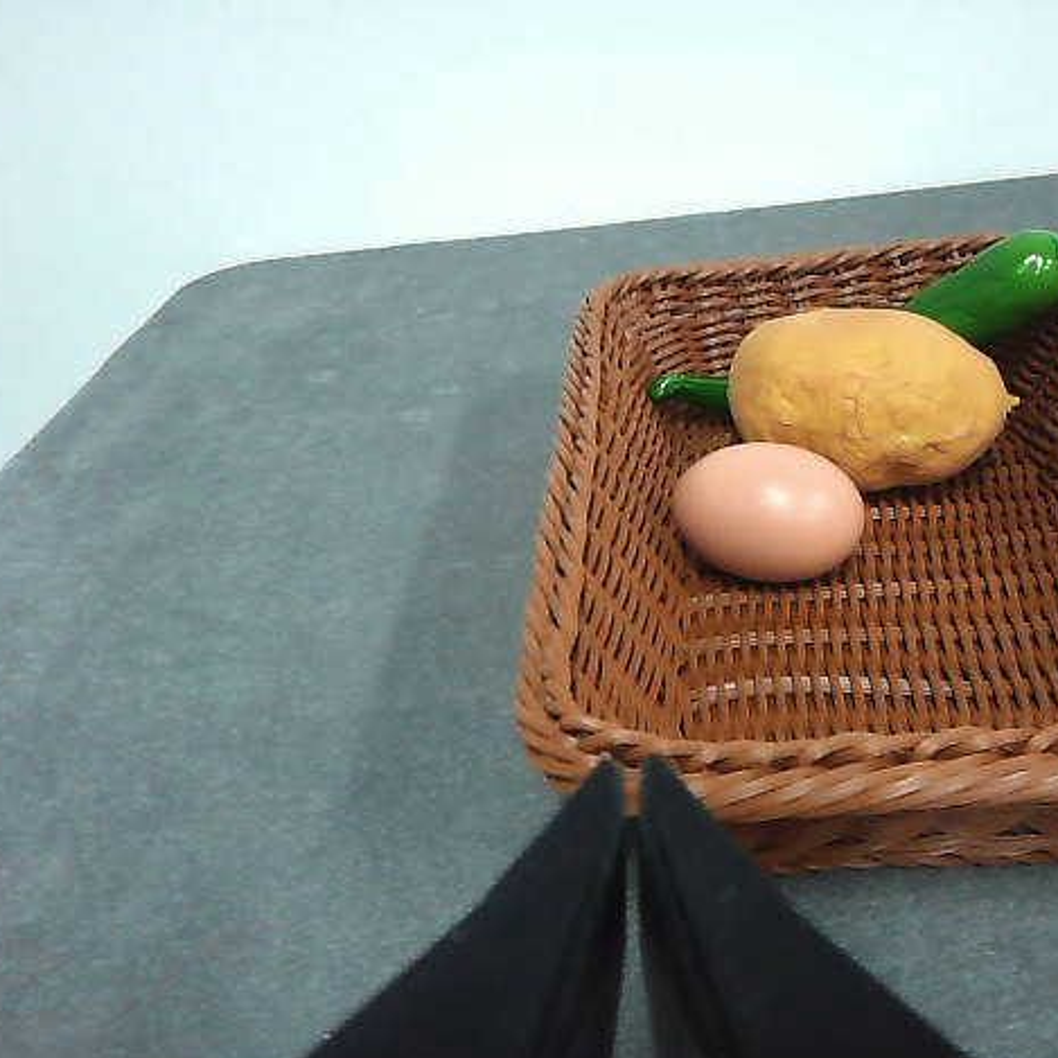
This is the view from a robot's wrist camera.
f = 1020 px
Of the green pepper at (998, 278) and the egg at (768, 508), how many sit further left in the photo than the egg at (768, 508): one or none?
Answer: None.
Which side of the green pepper at (998, 278) would you tap to send it away from the middle of the picture, right or left?
Answer: Left.
In image coordinates where y increases downward, which object has the smaller y value: the egg at (768, 508) or the green pepper at (998, 278)?
Answer: The green pepper.
